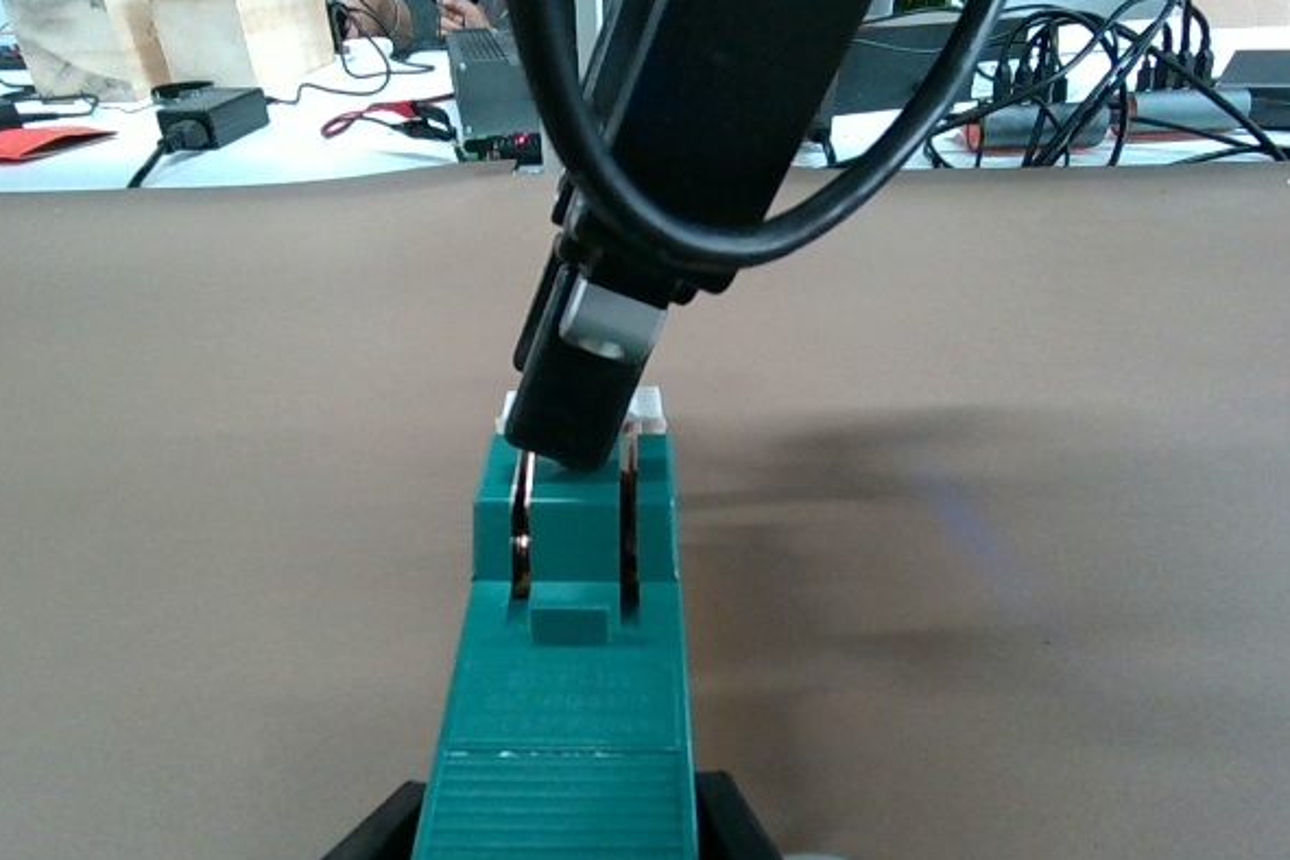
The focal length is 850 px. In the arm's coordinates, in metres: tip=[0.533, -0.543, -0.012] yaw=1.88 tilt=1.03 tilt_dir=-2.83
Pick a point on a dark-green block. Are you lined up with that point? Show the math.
Dark-green block: pixel (562, 725)
Going straight down, the gripper lands at: (567, 813)
Gap right in the picture ≈ 0.002 m
Gap up in the picture ≈ -0.005 m (measured in the arm's xy plane; from this camera angle, the point appears above the landing spot)
Picture right, in the arm's axes = (cos(yaw), sin(yaw)) = (cos(1.88), sin(1.88)) = (-0.304, 0.953)
Picture up, in the arm's axes = (-sin(yaw), cos(yaw)) = (-0.953, -0.304)
Move = gap right × picture right + gap up × picture up = 0.002 × (-0.304, 0.953) + (-0.005) × (-0.953, -0.304) = (0.004, 0.003) m
Goal = tip + move = (0.533, -0.543) + (0.004, 0.003) = (0.537, -0.540) m
Length of the move = √(0.004² + 0.003²) = 0.005 m
Lined up (within 0.02 m)? 0.005 < 0.02, so yes
